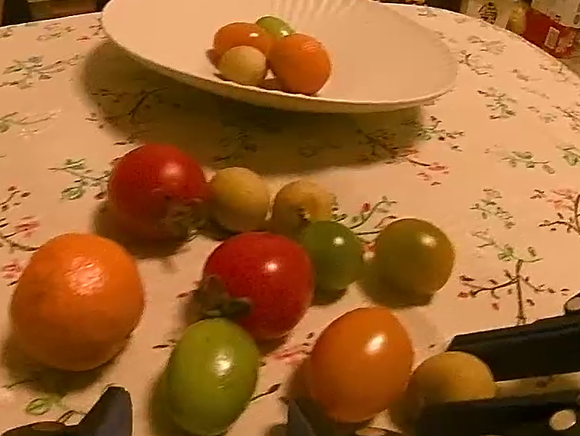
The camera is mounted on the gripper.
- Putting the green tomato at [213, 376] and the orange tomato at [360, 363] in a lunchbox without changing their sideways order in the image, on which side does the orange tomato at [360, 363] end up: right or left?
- right
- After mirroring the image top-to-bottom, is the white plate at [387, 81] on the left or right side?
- right
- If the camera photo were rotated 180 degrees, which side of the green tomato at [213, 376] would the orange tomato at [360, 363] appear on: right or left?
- left
